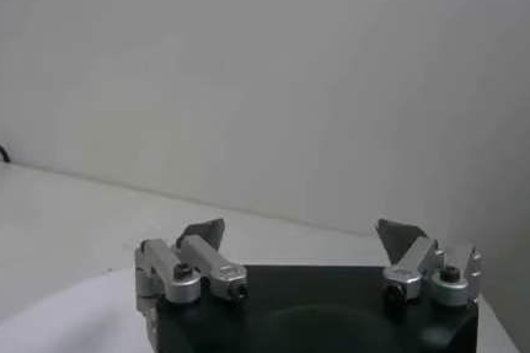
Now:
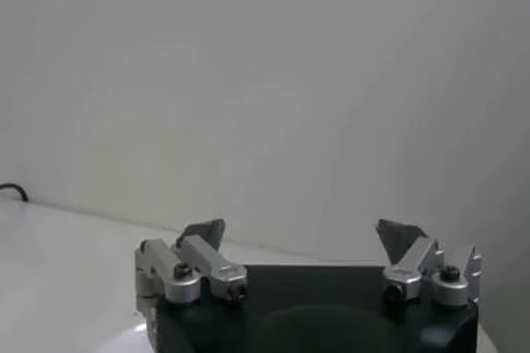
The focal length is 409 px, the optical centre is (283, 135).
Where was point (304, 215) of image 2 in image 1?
[295, 183]
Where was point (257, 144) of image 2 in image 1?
[247, 106]
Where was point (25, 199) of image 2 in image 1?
[6, 160]
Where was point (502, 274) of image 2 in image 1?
[501, 250]
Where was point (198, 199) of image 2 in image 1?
[185, 164]
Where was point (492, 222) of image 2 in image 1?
[492, 193]
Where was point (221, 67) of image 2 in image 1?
[211, 22]
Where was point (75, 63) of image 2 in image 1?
[58, 16]
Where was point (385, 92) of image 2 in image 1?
[383, 53]
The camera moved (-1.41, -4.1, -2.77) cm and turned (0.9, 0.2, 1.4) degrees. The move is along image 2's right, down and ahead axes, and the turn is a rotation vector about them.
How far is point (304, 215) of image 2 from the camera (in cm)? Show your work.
Match in image 1: (295, 183)
Lens distortion: small
With the camera's turn undone = (295, 183) rotated by (-0.9, -0.2, -1.4) degrees = (295, 189)
Disparity in y = 189 − 215 = -26 px
Pixels from centre = 189 − 135 = 54 px
Depth = (focal length × move down − pixels from centre × move ahead) / disparity = (409 × (-4.1) − 54 × (-2.77)) / (-26) = (-1676.9 − (-149.58)) / (-26) = -1527.32 / (-26) = 58.7 cm
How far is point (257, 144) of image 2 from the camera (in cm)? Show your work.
Match in image 1: (247, 106)
Lens distortion: small
With the camera's turn undone = (247, 106) rotated by (-0.9, -0.2, -1.4) degrees = (245, 113)
Disparity in y = 113 − 144 = -31 px
Pixels from centre = 113 − 135 = -22 px
Depth = (focal length × move down − pixels from centre × move ahead) / disparity = (409 × (-4.1) − (-22) × (-2.77)) / (-31) = (-1676.9 − 60.94) / (-31) = -1737.84 / (-31) = 56.1 cm
